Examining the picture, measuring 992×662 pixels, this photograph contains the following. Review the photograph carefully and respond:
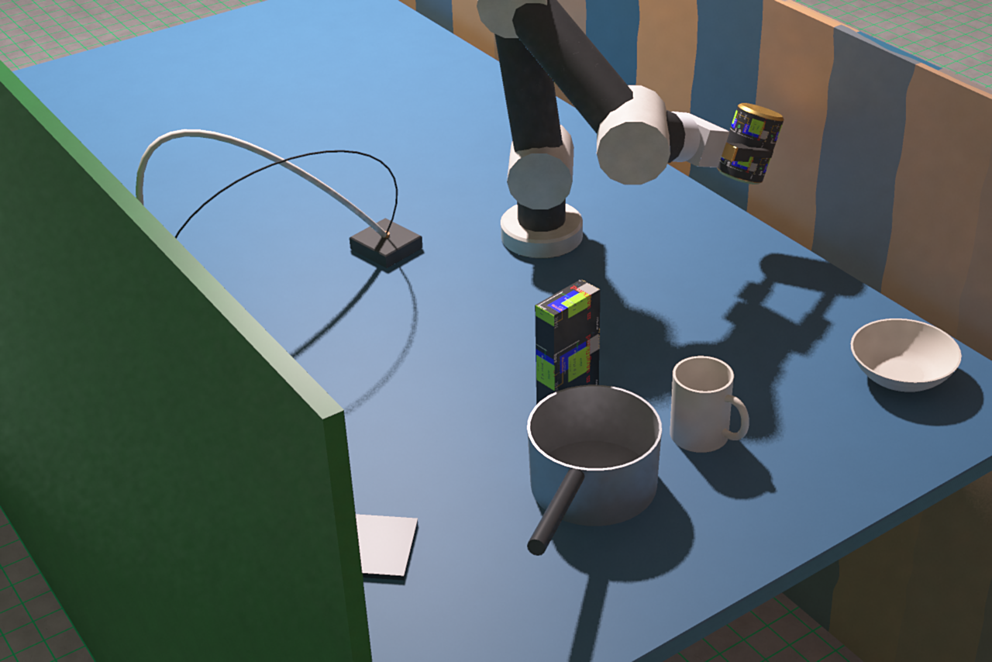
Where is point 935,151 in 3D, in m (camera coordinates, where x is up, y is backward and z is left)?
(0.255, -2.096, -0.625)

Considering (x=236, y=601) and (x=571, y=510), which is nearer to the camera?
(x=236, y=601)

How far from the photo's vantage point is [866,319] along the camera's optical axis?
219.9 centimetres

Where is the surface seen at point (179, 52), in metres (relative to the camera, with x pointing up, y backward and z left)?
(0.573, -3.031, 0.651)

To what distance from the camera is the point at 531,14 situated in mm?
2113

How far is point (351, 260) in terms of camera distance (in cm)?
237.2

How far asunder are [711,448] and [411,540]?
1.399 feet

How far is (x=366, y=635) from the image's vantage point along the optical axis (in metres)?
1.361

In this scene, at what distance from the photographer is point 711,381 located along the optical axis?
198.4cm

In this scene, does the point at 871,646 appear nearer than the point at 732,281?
No

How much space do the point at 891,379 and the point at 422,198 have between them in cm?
89.1

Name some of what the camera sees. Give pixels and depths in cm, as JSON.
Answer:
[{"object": "box", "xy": [567, 339], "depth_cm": 195.4}, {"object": "pot", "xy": [595, 443], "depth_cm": 197.8}]

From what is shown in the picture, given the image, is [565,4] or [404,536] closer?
[404,536]

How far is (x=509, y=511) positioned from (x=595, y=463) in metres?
0.143

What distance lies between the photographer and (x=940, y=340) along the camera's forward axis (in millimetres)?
2093

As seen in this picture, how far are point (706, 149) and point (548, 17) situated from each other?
300 millimetres

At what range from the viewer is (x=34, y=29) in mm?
5080

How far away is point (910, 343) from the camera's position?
211.8 centimetres
